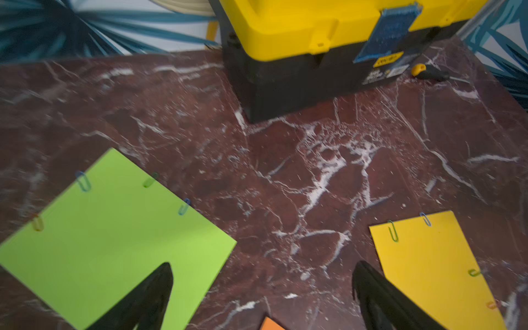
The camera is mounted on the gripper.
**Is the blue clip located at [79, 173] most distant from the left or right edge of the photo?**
Right.

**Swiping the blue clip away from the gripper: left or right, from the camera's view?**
Left.

